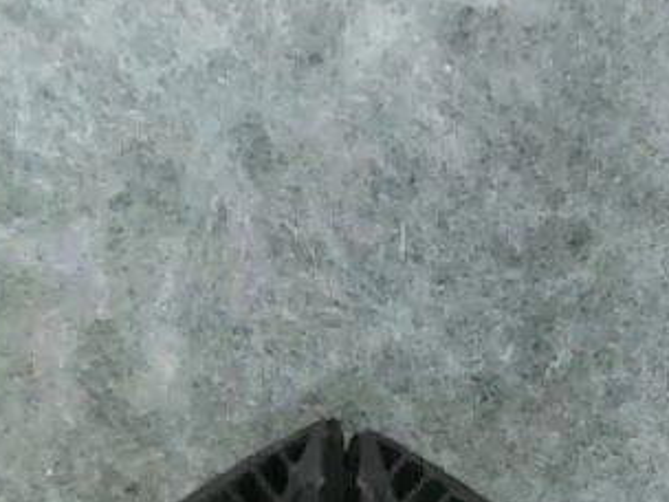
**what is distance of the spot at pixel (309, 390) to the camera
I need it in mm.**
Maybe 147 mm.

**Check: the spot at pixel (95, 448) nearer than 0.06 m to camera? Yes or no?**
no

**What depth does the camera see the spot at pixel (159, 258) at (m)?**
About 0.147 m from the camera.

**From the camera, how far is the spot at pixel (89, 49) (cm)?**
Around 15.2 cm.

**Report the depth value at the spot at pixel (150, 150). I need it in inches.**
I'd say 5.9 in.

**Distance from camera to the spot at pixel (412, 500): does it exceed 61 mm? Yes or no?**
yes

